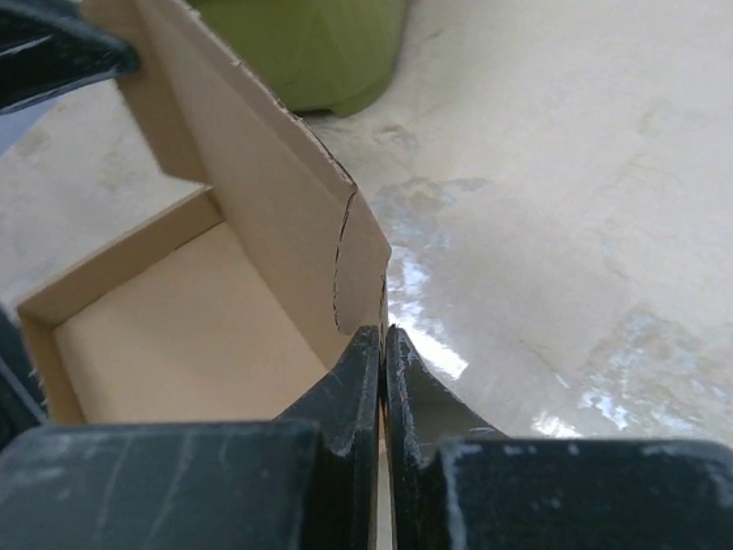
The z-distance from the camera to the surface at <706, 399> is 11.5 in.
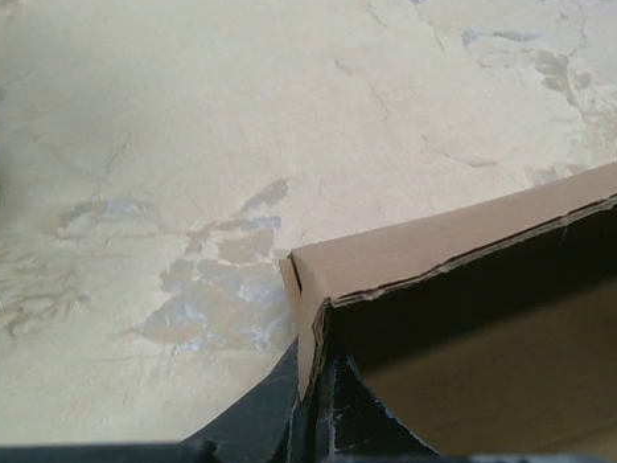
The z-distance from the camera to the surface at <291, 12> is 17.0 in.
